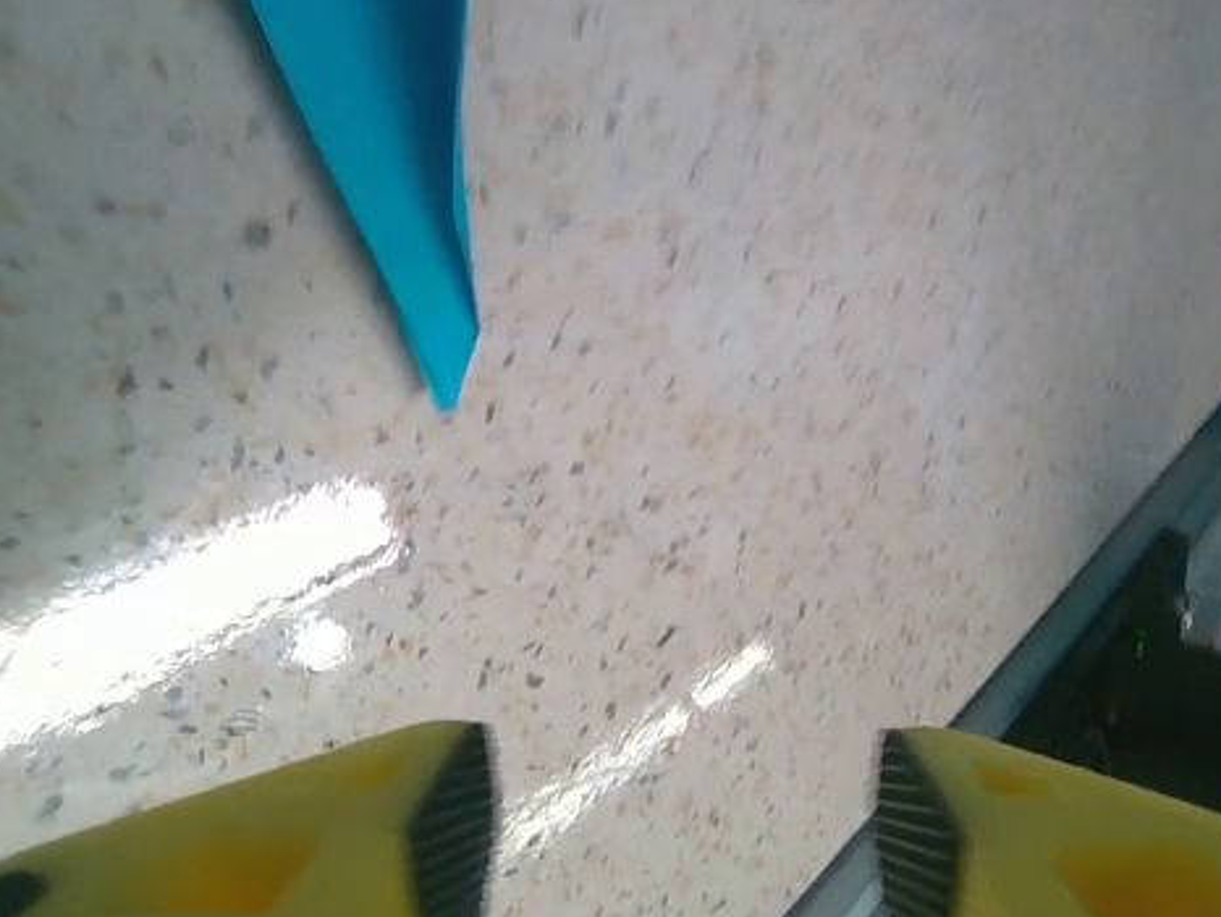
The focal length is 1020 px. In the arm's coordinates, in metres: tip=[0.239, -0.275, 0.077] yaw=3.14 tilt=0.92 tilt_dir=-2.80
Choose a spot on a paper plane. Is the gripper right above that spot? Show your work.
Paper plane: pixel (357, 56)
Spot straight below the gripper: (300, 592)
Error right in the picture: about 0.012 m
Error up in the picture: about 0.069 m
Picture right, in the arm's axes = (cos(yaw), sin(yaw)) = (cos(3.14), sin(3.14)) = (-1.000, 0.002)
Picture up, in the arm's axes = (-sin(yaw), cos(yaw)) = (-0.002, -1.000)
Move = error right * picture right + error up * picture up = 0.012 * (-1.000, 0.002) + 0.069 * (-0.002, -1.000) = (-0.012, -0.069) m
Goal = tip + move = (0.239, -0.275) + (-0.012, -0.069) = (0.227, -0.344) m
Length of the move = sqrt((-0.012)^2 + (-0.069)^2) = 0.070 m
Lined up (within 0.02 m)? 0.070 >= 0.02, so no
